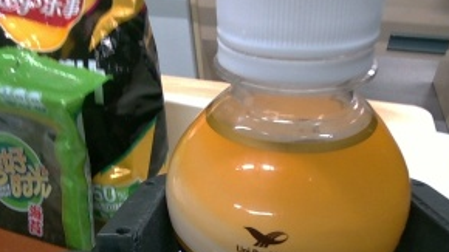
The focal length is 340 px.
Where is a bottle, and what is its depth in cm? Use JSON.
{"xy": [288, 184], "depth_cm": 6.6}
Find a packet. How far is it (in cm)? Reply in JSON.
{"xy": [3, 96], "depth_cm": 17.5}
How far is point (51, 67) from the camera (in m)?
0.18
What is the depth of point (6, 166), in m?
0.20
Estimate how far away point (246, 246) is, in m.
0.07
